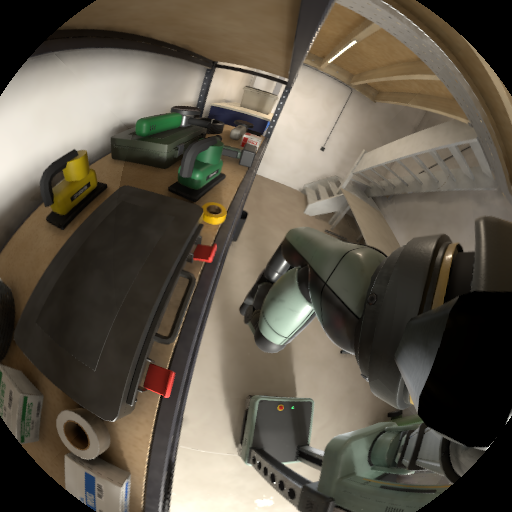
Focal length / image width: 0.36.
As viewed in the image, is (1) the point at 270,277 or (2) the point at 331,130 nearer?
(1) the point at 270,277

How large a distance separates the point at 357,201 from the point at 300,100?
201.1 centimetres

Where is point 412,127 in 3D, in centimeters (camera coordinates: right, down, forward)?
(307.6, -252.6, 195.7)

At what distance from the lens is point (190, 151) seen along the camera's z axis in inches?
13.30

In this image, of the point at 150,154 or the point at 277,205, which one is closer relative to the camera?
the point at 150,154

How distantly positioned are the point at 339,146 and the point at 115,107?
11.562 feet

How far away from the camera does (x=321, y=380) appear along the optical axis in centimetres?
137.2

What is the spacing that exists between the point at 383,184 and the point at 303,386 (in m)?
3.53

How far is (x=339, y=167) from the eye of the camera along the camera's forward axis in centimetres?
307.3

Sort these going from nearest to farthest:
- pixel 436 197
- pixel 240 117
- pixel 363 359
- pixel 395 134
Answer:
1. pixel 363 359
2. pixel 240 117
3. pixel 436 197
4. pixel 395 134

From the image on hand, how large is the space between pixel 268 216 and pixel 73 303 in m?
2.63

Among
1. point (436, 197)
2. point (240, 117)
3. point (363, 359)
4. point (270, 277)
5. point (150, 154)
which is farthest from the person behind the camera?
point (436, 197)

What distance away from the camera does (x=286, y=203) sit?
10.141 feet

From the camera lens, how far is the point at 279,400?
972 mm

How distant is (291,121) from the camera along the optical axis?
101.82 inches

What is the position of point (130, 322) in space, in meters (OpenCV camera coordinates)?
(-0.143, 0.076, 0.163)

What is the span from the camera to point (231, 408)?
1.04m

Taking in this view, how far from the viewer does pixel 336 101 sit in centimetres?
212.5

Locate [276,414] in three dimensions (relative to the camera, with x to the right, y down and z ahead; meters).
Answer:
(0.139, 1.075, 0.897)

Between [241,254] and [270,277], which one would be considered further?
[241,254]

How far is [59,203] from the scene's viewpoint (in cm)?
21.0

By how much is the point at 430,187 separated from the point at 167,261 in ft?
10.19

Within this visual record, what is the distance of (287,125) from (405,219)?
2624mm
